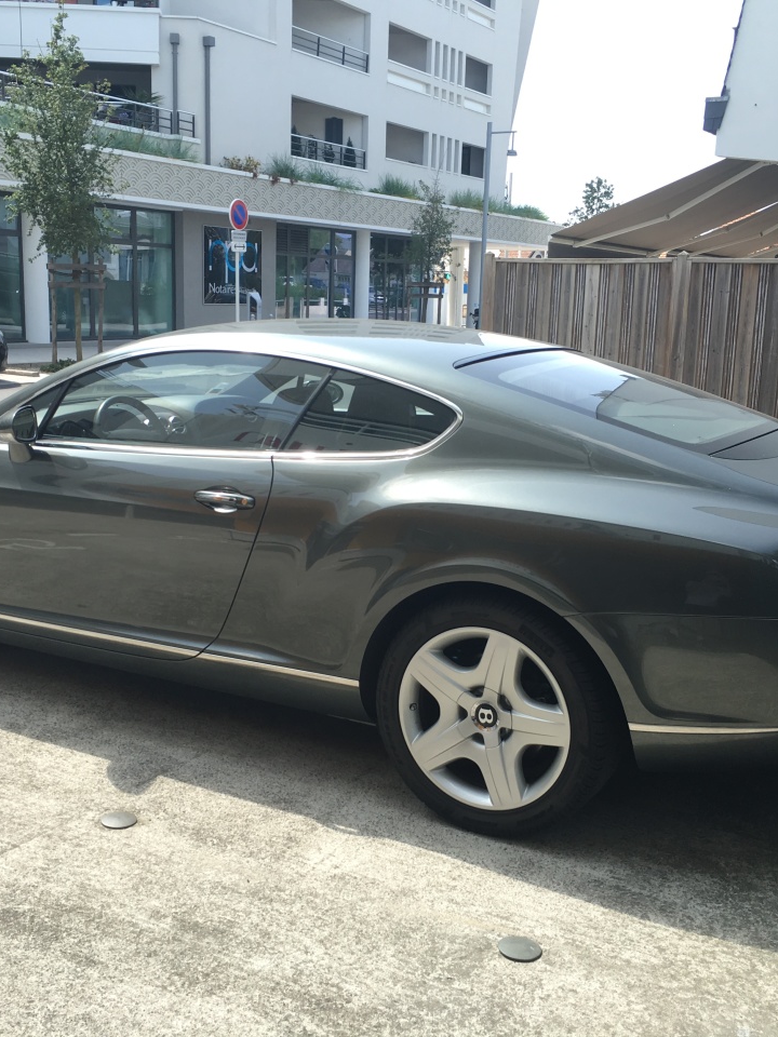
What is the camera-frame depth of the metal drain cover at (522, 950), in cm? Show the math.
Edges: (496, 946), (542, 952)
True span parallel to the image plane ≈ 11.4 cm
Apparent span = √((542 - 496)² + (952 - 946)²) = 46 px
Focal length ≈ 1150 px
Depth = focal length × true span / apparent span = 1150 × 11.4 / 46 = 285.0 cm
